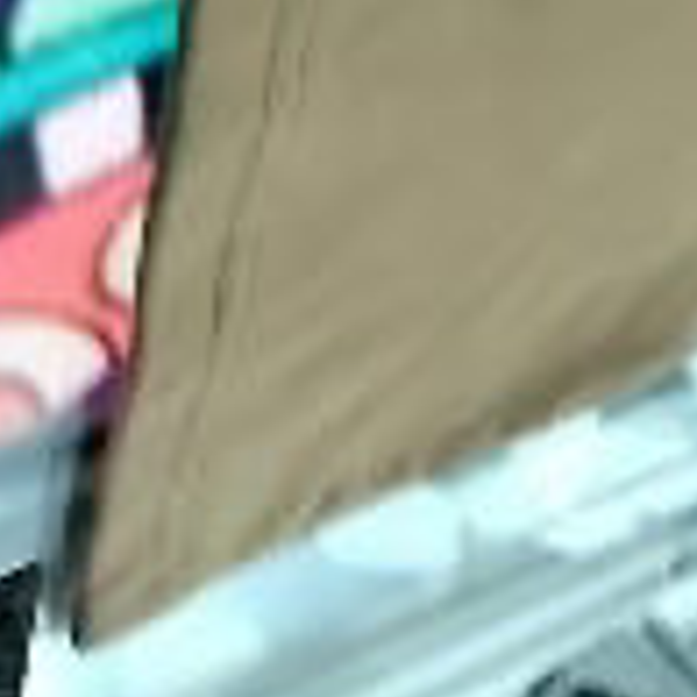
Along the camera's viewing axis, the spot at (344, 39) is 28 cm out.
From the lens, the spot at (529, 451) is about 44 cm away.
The spot at (608, 209) lies at a distance from the spot at (344, 39) of about 11 cm.
